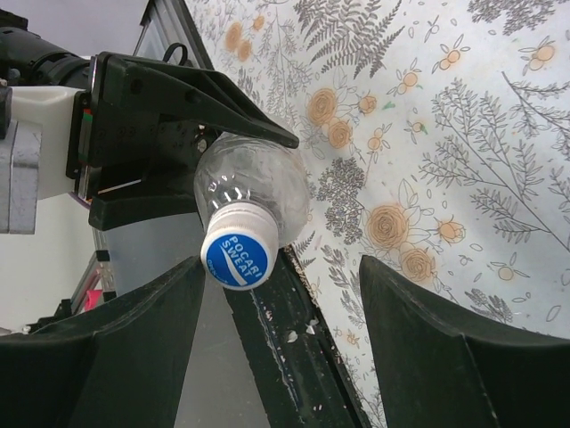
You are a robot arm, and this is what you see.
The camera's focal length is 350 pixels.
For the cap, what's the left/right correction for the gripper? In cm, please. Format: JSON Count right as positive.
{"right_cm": -1.6}
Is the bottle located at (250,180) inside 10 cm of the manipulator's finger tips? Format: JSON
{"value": true}
